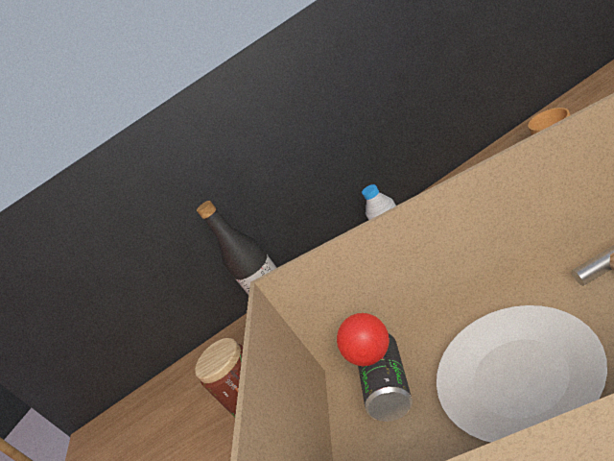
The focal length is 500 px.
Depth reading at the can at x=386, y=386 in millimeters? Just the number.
670

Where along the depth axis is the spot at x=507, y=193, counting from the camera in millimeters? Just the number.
699

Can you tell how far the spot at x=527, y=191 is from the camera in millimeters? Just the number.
698

